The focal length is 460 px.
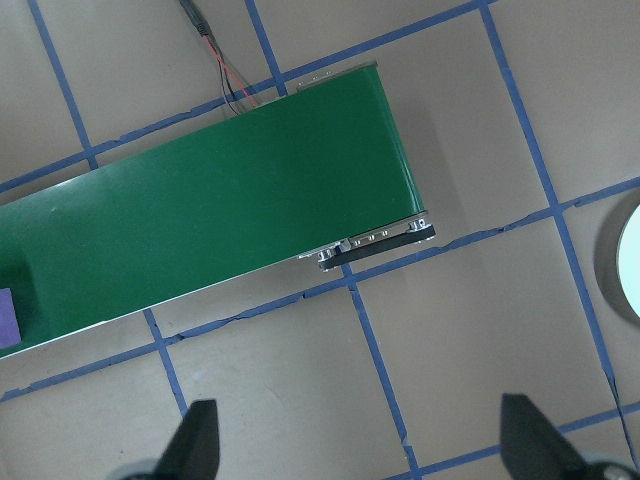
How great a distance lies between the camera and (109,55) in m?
0.532

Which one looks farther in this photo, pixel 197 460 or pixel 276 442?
pixel 276 442

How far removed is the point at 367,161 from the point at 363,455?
1.124 ft

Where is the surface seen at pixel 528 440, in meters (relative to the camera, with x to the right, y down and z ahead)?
(0.055, 0.055, 0.125)

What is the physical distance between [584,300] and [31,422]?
26.44 inches

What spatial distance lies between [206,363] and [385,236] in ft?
0.861

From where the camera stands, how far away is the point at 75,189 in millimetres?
470

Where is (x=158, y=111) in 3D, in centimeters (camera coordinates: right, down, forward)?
(-19.0, -14.7, 53.2)

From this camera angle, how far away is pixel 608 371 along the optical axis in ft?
1.698

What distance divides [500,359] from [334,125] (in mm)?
321

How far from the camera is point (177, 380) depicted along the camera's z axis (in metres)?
0.551

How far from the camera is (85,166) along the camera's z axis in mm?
541

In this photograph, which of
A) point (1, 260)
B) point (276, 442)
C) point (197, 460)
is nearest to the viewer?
point (197, 460)

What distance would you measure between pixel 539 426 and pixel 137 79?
54.3 centimetres

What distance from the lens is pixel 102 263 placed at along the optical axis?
0.473m

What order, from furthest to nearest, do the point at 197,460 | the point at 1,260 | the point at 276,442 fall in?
the point at 276,442 → the point at 1,260 → the point at 197,460

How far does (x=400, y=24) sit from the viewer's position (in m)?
0.510

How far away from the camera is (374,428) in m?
0.540

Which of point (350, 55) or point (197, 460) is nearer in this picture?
point (197, 460)

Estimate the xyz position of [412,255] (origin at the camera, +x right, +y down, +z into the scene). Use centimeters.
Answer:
(10.0, 1.8, 52.4)

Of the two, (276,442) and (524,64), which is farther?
(276,442)

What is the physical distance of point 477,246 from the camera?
51.9 cm

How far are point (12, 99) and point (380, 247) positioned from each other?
46.3 cm
